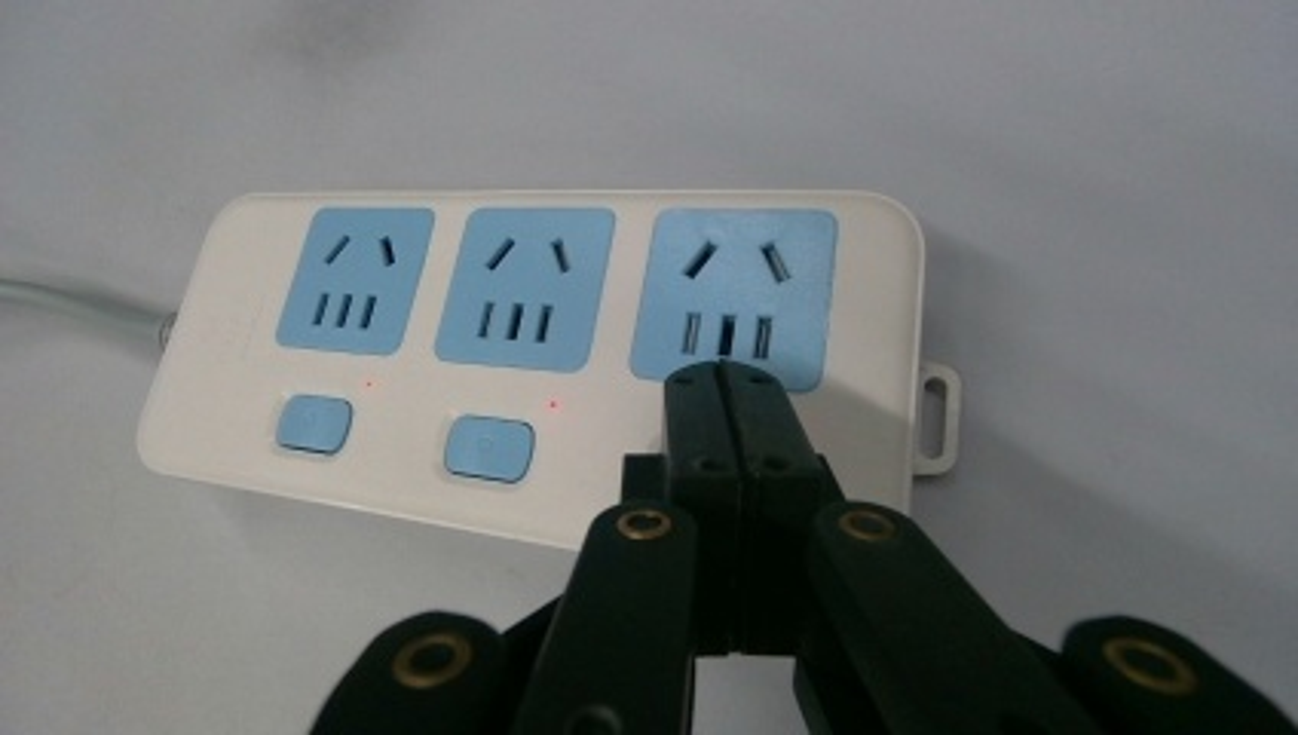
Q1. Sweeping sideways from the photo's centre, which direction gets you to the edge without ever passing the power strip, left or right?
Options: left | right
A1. right

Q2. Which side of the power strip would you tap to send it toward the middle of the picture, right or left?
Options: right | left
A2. left

